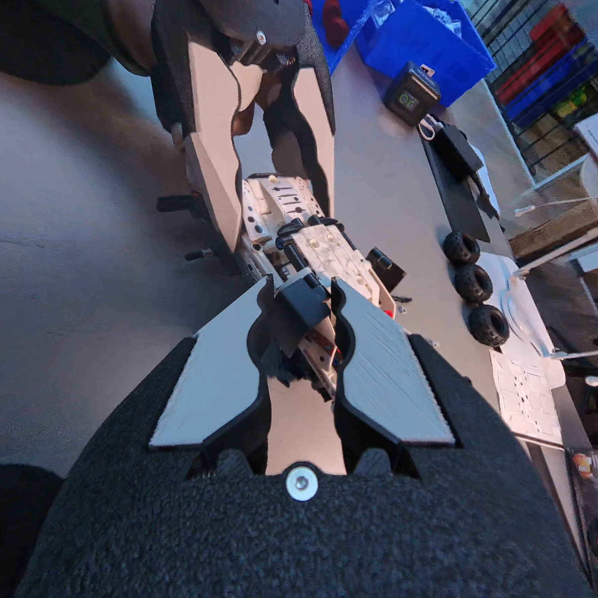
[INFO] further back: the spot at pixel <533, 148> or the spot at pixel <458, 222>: spot at pixel <533, 148>
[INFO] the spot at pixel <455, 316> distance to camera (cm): 35.6
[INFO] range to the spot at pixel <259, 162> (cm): 29.3
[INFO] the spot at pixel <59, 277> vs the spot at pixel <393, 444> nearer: spot at pixel <393, 444>
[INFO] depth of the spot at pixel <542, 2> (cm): 354.0
